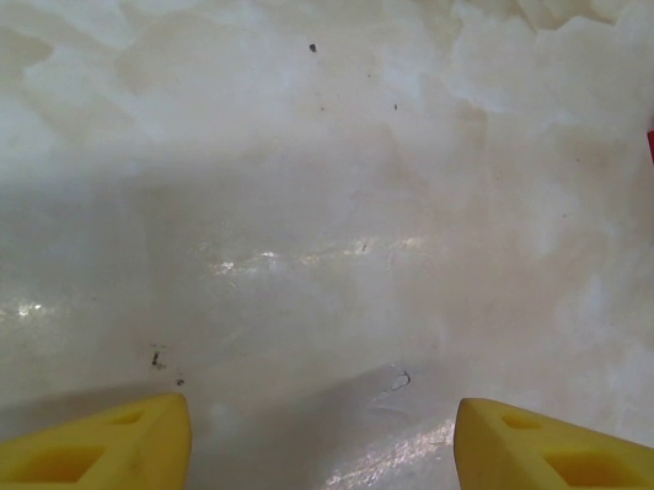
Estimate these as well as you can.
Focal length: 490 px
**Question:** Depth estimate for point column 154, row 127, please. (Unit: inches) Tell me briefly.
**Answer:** 4.0 inches, roughly.

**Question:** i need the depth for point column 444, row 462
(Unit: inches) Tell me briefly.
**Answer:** It's roughly 4.8 inches from the lens.

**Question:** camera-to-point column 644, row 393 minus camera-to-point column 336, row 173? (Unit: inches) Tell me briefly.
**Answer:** That's about 1.4 inches.

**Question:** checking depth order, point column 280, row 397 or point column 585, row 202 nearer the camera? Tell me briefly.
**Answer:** Point column 280, row 397, by the look of it.

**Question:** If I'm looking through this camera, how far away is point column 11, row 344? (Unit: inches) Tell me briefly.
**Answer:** The camera is 3.5 inches from point column 11, row 344.

